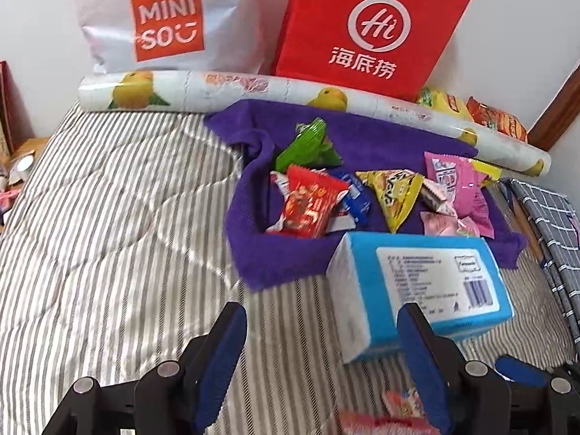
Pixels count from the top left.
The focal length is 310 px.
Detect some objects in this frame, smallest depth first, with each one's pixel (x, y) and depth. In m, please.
blue tissue pack: [457, 283], 0.231 m
purple towel: [262, 260], 0.231 m
red snack packet: [309, 205], 0.258 m
yellow snack packet: [397, 191], 0.299 m
green snack packet: [310, 147], 0.299 m
white patterned roll: [182, 91], 0.308 m
pink snack packet: [434, 224], 0.322 m
pink snack packet: [460, 181], 0.331 m
yellow snack packet: [494, 173], 0.346 m
yellow snack packet: [440, 100], 0.493 m
red snack packet: [503, 122], 0.557 m

